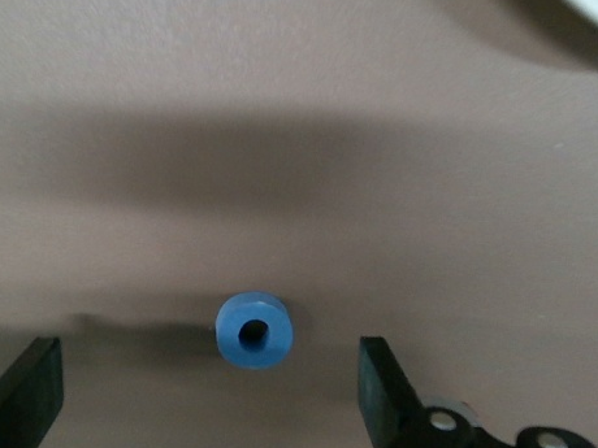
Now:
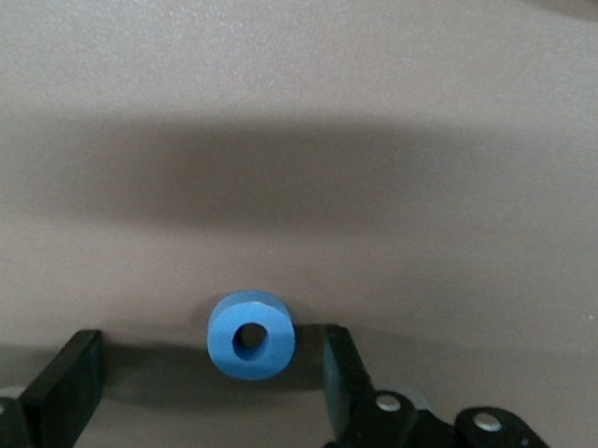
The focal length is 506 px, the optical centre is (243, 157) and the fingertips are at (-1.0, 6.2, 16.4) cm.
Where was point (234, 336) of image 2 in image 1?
[240, 332]
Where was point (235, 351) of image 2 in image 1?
[240, 344]
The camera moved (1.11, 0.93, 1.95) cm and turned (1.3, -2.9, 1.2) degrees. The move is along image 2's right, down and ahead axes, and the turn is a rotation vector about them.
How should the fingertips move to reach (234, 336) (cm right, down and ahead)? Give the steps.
Match in image 1: (240, 332)
Lens distortion: small
With the camera's turn undone = (240, 332) rotated by (-1.3, 2.9, -1.2) degrees = (270, 345)
Shift in x = 270 − 234 = 36 px
Pixels from centre = 270 − 243 = 27 px
Depth = (focal length × move right − pixels from centre × move ahead) / shift = (506 × 1.11 − 27 × 1.95) / 36 = (561.66 − 52.65) / 36 = 509.01 / 36 = 14.1 cm
Right of the camera = (x − centre x) × depth / focal length = (234 − 243) × 14.1 / 506 = -0.3 cm
Down from the camera = (y − centre y) × depth / focal length = (336 − 157) × 14.1 / 506 = 5.0 cm
Offset = (right, down, depth) − fingertips = (-0.3, 5.0, 14.1) − (-1.0, 6.2, 16.4) = (0.7, -1.2, -2.3) cm
Would the fingertips close on that exact spot? maybe
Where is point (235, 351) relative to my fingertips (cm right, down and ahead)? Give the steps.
Match in image 1: (240, 344)
Lens distortion: small
With the camera's turn undone = (240, 344) rotated by (-1.3, 2.9, -1.2) degrees = (270, 357)
Shift in x = 270 − 235 = 35 px
Pixels from centre = 270 − 243 = 27 px
Depth = (focal length × move right − pixels from centre × move ahead) / shift = (506 × 1.11 − 27 × 1.95) / 35 = (561.66 − 52.65) / 35 = 509.01 / 35 = 14.5 cm
Right of the camera = (x − centre x) × depth / focal length = (235 − 243) × 14.5 / 506 = -0.2 cm
Down from the camera = (y − centre y) × depth / focal length = (351 − 157) × 14.5 / 506 = 5.6 cm
Offset = (right, down, depth) − fingertips = (-0.2, 5.6, 14.5) − (-1.0, 6.2, 16.4) = (0.8, -0.6, -1.9) cm
Would the fingertips close on that exact spot? yes
